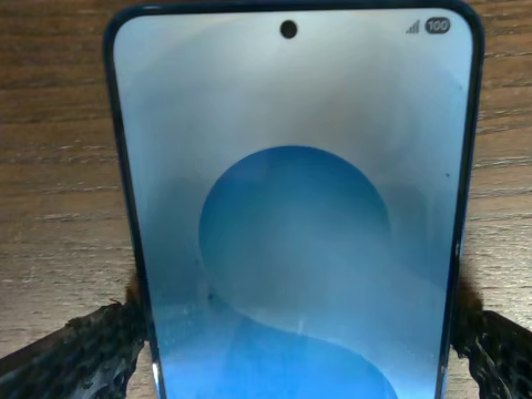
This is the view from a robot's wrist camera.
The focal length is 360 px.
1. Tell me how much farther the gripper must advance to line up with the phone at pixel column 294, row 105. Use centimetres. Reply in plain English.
Along where the gripper points, the separation between its tips and the phone at pixel column 294, row 105 is 0.7 cm.
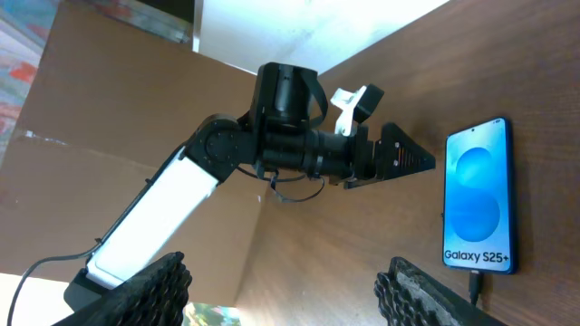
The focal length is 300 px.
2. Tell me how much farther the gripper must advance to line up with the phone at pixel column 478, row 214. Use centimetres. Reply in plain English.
Along where the gripper points, the separation between its tips and the phone at pixel column 478, row 214 is 18.1 cm.
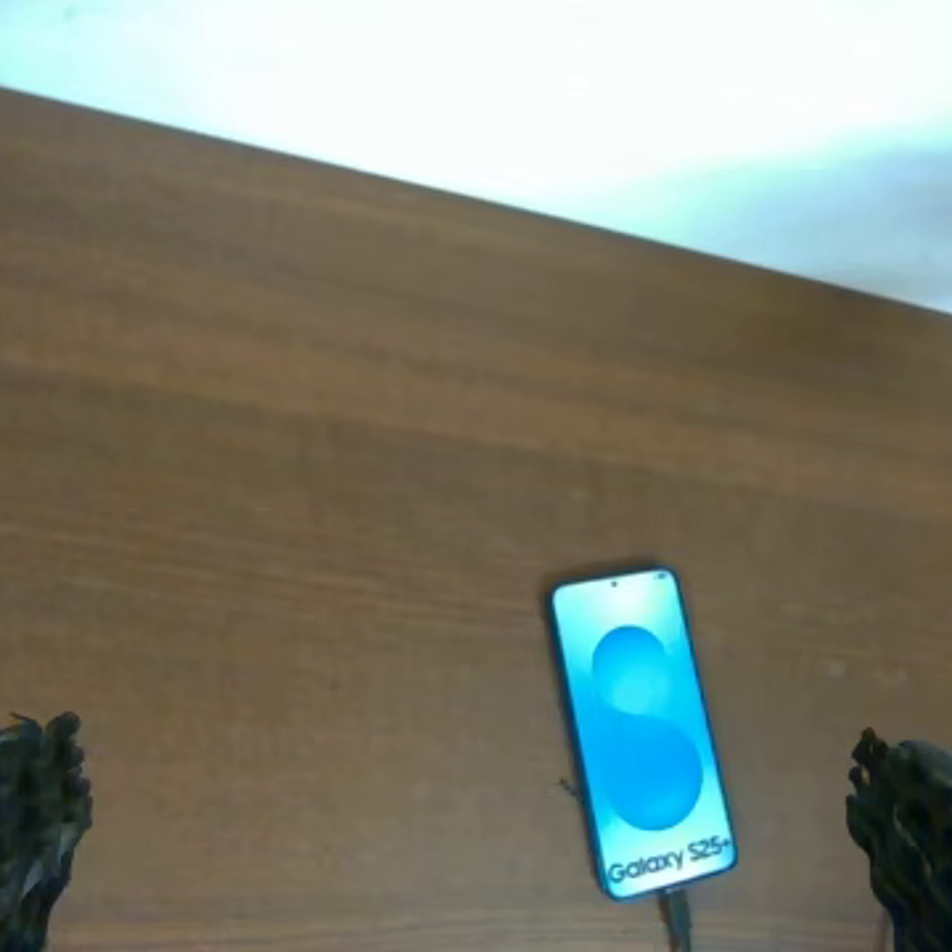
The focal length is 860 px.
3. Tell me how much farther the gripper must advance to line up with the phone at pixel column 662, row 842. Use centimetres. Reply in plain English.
Along where the gripper points, the separation between its tips and the phone at pixel column 662, row 842 is 23.7 cm.
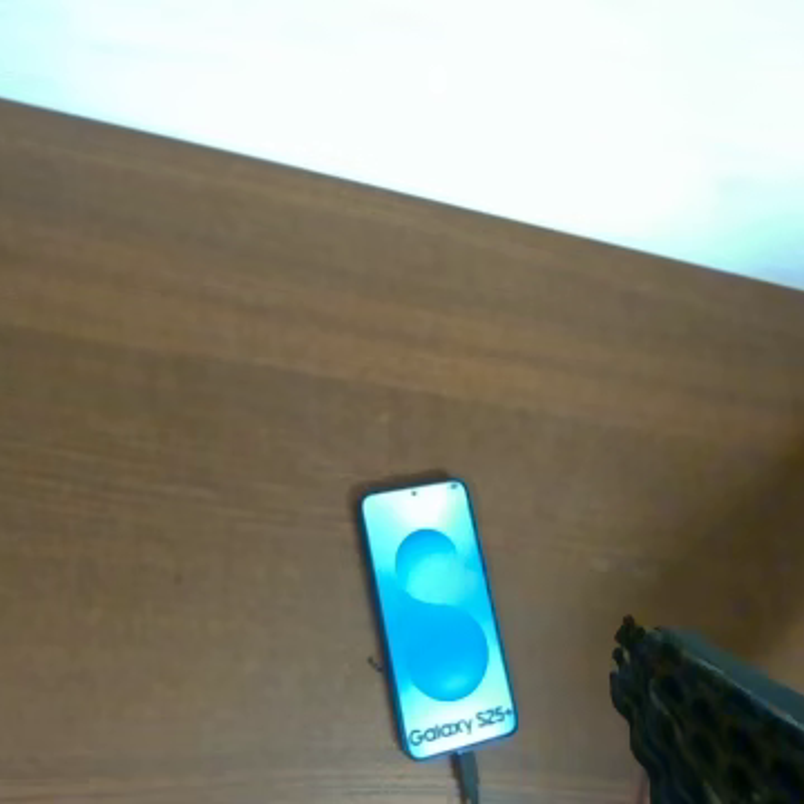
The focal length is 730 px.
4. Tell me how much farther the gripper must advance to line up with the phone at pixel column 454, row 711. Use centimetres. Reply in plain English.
Along where the gripper points, the separation between its tips and the phone at pixel column 454, row 711 is 23.7 cm.
